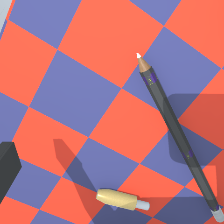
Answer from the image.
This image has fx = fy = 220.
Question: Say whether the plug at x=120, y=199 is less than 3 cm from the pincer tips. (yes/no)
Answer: no

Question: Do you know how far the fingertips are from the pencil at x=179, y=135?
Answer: approx. 4 cm

